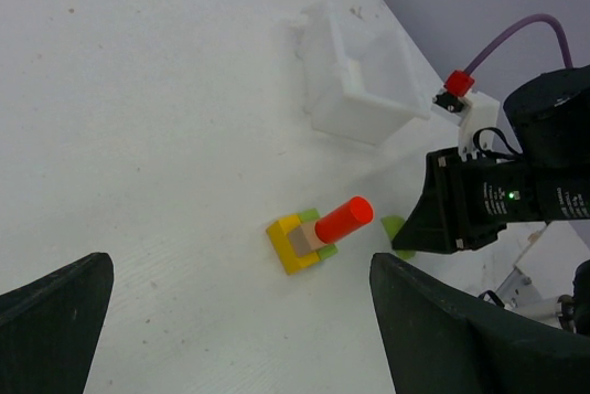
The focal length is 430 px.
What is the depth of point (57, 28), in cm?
40.2
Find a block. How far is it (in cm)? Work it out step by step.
Location: (303, 238)
Opposite edges: (300, 224), (312, 250)
Apparent size = sqrt((312 - 300)^2 + (250 - 224)^2) = 29 px
Physical size ≈ 2.5 cm
Distance from the camera = focal length * physical size / apparent size = 430 * 2.5 / 29 = 37.1 cm
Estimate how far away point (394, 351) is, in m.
0.13
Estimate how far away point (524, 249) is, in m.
0.60
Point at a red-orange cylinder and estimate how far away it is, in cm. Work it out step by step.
Location: (350, 216)
Opposite edges: (337, 208), (351, 232)
Apparent size = sqrt((351 - 337)^2 + (232 - 208)^2) = 28 px
Physical size ≈ 2.3 cm
Distance from the camera = focal length * physical size / apparent size = 430 * 2.3 / 28 = 35.3 cm
